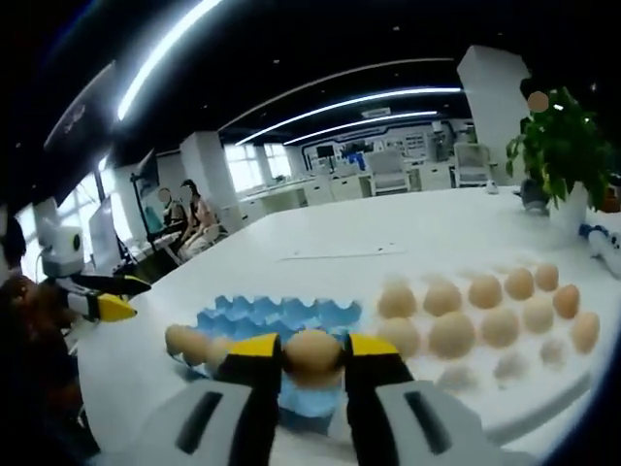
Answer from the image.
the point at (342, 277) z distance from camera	34.8 cm
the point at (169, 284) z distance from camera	49.8 cm
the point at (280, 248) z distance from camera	57.0 cm
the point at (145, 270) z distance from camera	160.7 cm
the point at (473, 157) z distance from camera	181.4 cm
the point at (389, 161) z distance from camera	217.6 cm
